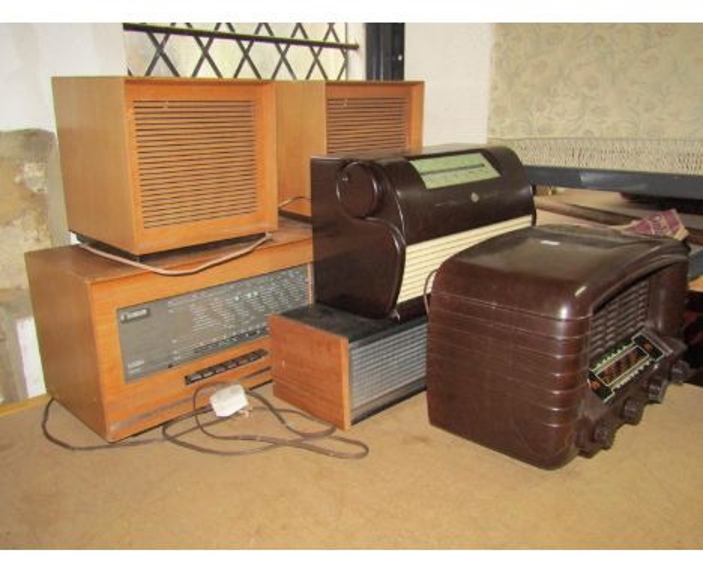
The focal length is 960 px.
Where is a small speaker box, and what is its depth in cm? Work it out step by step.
Position in the image: (344, 362)
Opposite edges: (271, 358), (424, 367)
Apparent span = √((424 − 271)² + (367 − 358)²) = 153 px
True span ≈ 21.7 cm
Depth = focal length × true span ÷ apparent span = 960 × 21.7 ÷ 153 = 136.2 cm
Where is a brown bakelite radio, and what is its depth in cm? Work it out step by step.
Position in the image: (553, 340)
Opposite edges: (430, 400), (685, 271)
Apparent span = √((685 − 430)² + (400 − 271)²) = 286 px
True span ≈ 36.3 cm
Depth = focal length × true span ÷ apparent span = 960 × 36.3 ÷ 286 = 121.8 cm
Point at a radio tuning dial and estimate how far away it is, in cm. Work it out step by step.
Position in the image: (359, 188)
Opposite edges: (359, 161), (361, 217)
Apparent span = √((361 − 359)² + (217 − 161)²) = 56 px
True span ≈ 7.6 cm
Depth = focal length × true span ÷ apparent span = 960 × 7.6 ÷ 56 = 130.3 cm
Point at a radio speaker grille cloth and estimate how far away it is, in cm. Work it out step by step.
Position in the image: (443, 251)
Opposite edges: (403, 277), (529, 215)
Apparent span = √((529 − 403)² + (277 − 215)²) = 140 px
True span ≈ 19.6 cm
Depth = focal length × true span ÷ apparent span = 960 × 19.6 ÷ 140 = 134.4 cm
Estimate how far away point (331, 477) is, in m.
1.236
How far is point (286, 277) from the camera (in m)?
1.452
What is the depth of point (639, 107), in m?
1.584
